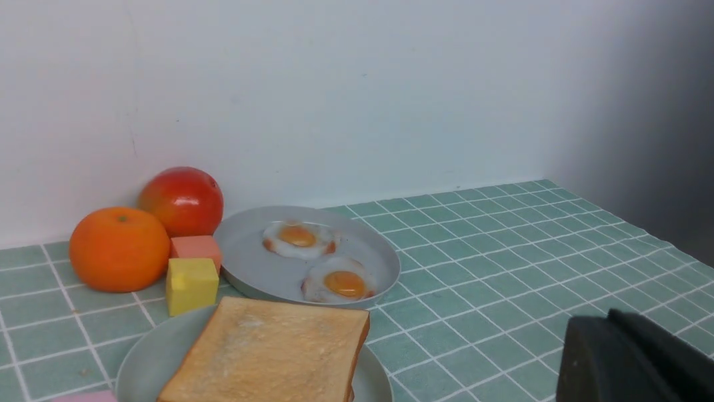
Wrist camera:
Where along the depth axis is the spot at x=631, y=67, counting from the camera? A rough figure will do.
103 centimeters
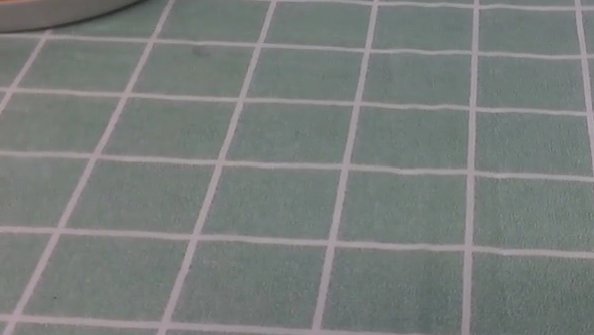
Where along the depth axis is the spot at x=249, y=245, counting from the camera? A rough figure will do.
32 centimeters
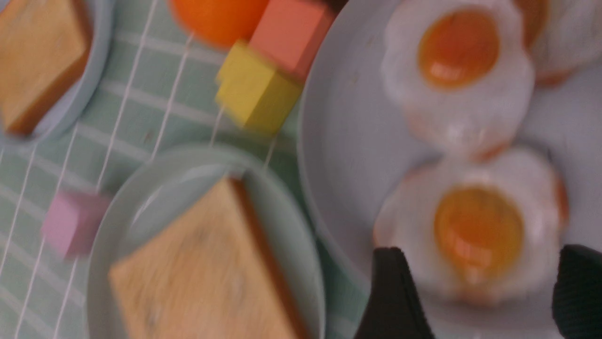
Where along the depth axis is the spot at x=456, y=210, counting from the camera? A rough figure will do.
22 centimeters
